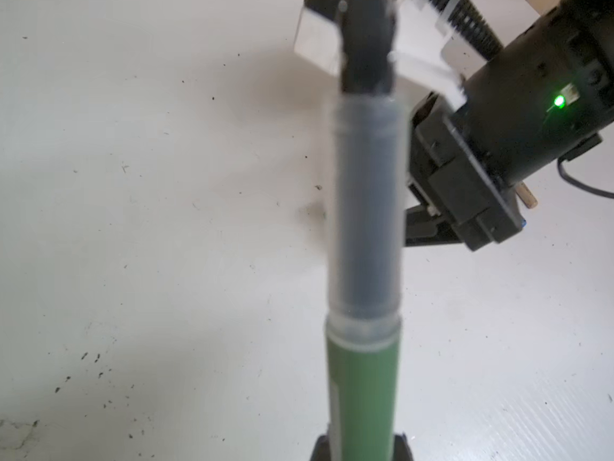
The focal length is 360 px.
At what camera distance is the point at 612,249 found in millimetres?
335

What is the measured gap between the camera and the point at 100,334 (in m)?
0.223

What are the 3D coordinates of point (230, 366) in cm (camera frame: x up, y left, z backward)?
(-7.8, 4.5, -22.4)

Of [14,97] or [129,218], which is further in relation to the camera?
[14,97]

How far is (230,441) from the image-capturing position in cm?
20.5

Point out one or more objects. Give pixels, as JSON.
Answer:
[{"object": "green pen", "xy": [362, 376]}]

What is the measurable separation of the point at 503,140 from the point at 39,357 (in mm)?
259

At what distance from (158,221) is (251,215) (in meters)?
0.061

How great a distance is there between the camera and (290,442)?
208mm

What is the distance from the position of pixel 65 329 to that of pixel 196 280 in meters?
0.071

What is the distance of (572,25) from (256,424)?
240 mm

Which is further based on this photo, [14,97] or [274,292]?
[14,97]

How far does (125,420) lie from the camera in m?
0.204

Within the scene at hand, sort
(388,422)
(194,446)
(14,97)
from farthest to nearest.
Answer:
(14,97) > (194,446) > (388,422)

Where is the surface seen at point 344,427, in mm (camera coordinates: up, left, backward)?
(-32, -7, -61)

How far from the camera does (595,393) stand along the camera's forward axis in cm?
25.3

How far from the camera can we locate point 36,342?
217 mm

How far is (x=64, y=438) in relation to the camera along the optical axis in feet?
0.645
